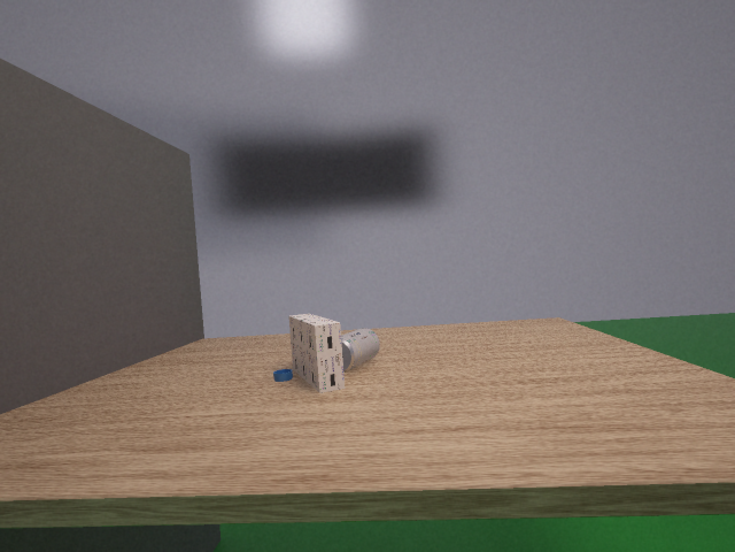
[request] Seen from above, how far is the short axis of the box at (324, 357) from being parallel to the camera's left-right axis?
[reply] 23°
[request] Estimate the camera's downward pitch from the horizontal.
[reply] 1°
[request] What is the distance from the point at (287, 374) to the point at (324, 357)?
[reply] 12.7 cm
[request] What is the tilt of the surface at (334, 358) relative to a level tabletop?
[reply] 90°
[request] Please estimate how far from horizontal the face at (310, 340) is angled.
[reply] 90°
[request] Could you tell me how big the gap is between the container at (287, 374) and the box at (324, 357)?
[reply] 1.4 cm
